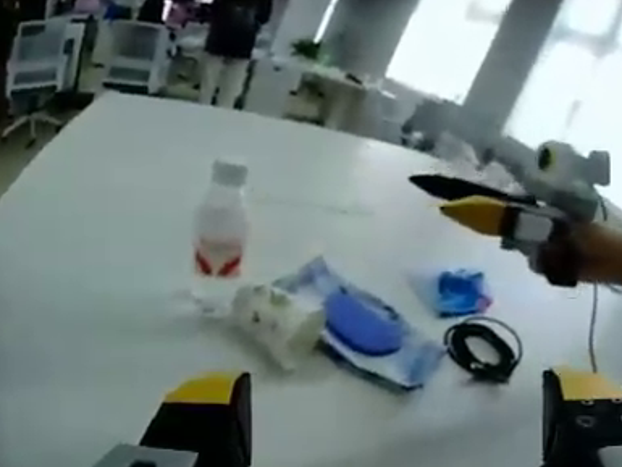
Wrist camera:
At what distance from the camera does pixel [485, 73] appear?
The depth is 273.5 cm.
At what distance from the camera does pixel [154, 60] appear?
The depth is 223.7 cm.
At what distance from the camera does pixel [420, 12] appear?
The depth is 364.0 cm.
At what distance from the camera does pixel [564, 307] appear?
The depth is 59.8 cm.
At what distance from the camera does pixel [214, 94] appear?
The depth is 275.2 cm.
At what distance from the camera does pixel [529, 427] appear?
The depth is 31.2 cm.
